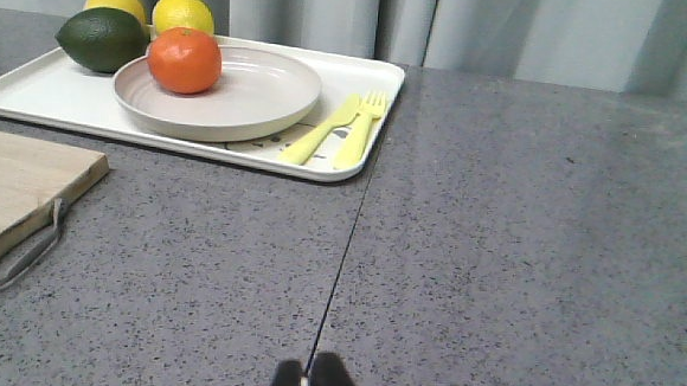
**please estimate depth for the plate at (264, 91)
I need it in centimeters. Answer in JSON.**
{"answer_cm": 60.9}

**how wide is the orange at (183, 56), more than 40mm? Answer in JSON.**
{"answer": true}

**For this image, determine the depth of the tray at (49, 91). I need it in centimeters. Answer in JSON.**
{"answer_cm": 59.0}

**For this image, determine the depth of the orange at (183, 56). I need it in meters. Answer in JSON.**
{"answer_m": 0.556}

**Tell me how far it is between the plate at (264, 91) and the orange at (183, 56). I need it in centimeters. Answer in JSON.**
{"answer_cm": 9.3}

